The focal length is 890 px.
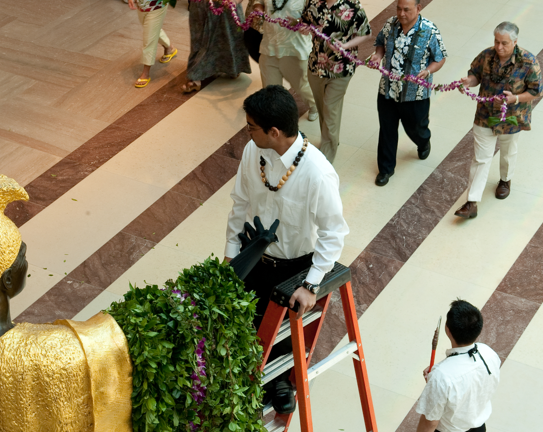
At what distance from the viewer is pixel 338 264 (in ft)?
11.1

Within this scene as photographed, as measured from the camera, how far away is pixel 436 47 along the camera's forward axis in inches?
242

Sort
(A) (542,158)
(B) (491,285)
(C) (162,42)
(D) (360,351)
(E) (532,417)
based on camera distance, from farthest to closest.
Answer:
(C) (162,42)
(A) (542,158)
(B) (491,285)
(E) (532,417)
(D) (360,351)

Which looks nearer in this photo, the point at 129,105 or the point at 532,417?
the point at 532,417

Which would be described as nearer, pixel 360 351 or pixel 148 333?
pixel 148 333

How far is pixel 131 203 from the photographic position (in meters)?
6.49

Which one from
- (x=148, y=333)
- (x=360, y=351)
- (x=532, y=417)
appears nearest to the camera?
(x=148, y=333)

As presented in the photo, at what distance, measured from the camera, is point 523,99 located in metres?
5.95

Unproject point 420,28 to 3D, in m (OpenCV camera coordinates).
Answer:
(1.00, -1.27, 6.09)

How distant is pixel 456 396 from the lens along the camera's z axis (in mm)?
3735

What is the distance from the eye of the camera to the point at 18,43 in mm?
8617

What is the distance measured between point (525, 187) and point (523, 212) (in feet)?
1.03

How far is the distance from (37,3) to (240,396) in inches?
304

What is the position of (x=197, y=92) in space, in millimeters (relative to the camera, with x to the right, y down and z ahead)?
(-659, -1097, 7884)

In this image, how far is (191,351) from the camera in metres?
2.52

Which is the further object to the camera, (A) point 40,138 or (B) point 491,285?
(A) point 40,138

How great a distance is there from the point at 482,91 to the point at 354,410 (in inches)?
95.6

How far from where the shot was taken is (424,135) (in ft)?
22.0

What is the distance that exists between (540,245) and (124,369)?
4315mm

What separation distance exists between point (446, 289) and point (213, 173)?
2031 mm

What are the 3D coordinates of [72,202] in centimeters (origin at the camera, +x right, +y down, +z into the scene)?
(-146, -10, 649)

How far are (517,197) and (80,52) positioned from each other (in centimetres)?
433

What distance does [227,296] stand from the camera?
8.54 feet
